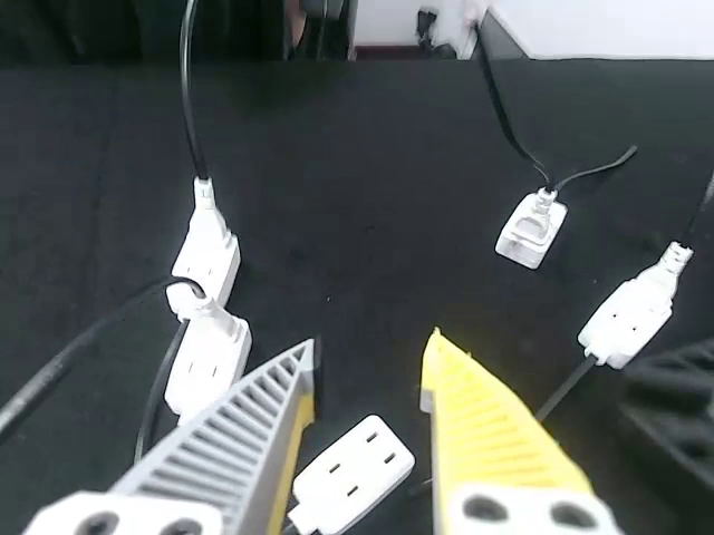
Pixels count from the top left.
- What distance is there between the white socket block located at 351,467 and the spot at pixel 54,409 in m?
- The segment joining the white socket block located at 351,467 and the spot at pixel 54,409 has a length of 0.146m.
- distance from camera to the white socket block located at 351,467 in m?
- Seen from the camera, the white socket block located at 351,467 lies at a depth of 0.233m.
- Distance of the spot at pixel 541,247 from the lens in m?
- The distance between the lens and the spot at pixel 541,247 is 0.318m.
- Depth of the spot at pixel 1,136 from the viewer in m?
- Along the camera's viewing axis, the spot at pixel 1,136 is 0.366m out.
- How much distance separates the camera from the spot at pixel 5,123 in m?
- In this image, the depth of the spot at pixel 5,123 is roughly 0.376m.
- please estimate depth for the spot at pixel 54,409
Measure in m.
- The distance between the lens and the spot at pixel 54,409 is 0.244m.
